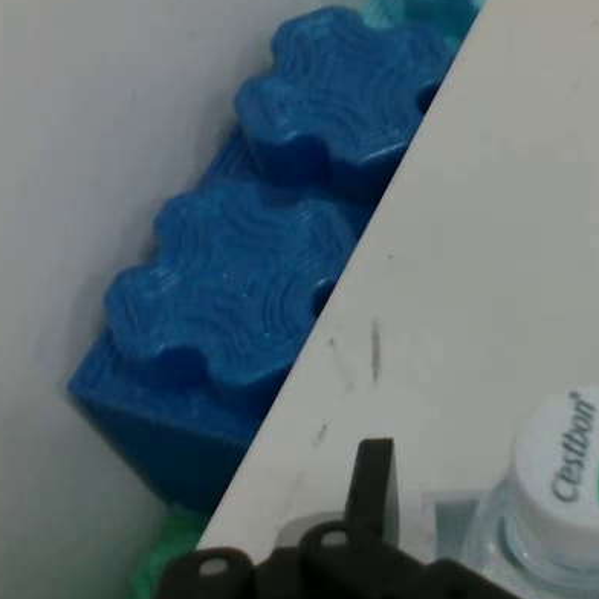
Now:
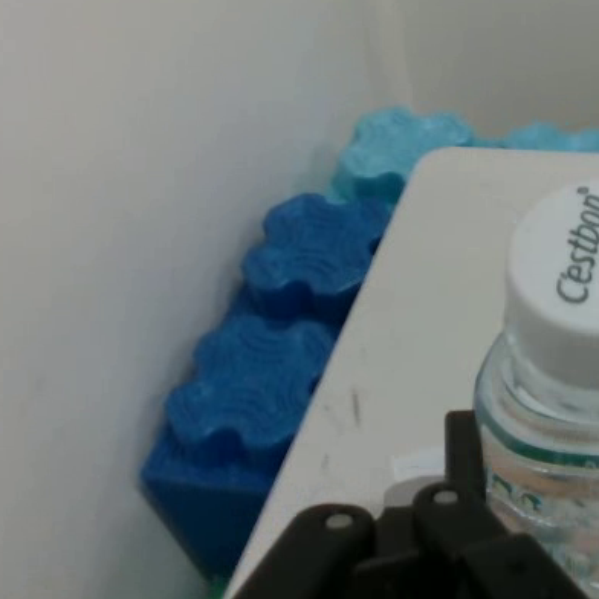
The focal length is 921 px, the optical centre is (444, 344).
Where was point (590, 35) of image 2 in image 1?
out of view
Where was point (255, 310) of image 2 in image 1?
[251, 168]
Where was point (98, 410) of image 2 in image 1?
[4, 299]
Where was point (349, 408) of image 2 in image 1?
[365, 350]
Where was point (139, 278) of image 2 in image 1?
[78, 109]
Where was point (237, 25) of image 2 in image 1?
out of view
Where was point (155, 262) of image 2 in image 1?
[104, 85]
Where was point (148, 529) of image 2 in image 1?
[82, 451]
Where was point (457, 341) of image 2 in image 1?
[535, 265]
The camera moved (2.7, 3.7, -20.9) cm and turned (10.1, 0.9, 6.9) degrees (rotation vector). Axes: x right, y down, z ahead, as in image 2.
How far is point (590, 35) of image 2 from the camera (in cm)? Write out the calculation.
In image 1: out of view, so can't triangulate
Estimated depth ≈ 103.1 cm
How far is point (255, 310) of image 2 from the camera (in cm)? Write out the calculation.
In image 1: (251, 168)
Lens distortion: small
Without the rotation = (251, 168) rotated by (-10.1, -0.9, -6.9) degrees = (229, 357)
Parallax in y = 357 - 310 = 47 px
Pixels from centre = 357 - 344 = 13 px
Depth = (focal length * move down - pixels from centre * move ahead) / parallax = (921 * 3.7 - 13 * (-20.9)) / 47 = (3407.7 - (-271.7)) / 47 = 3679.4 / 47 = 78.3 cm
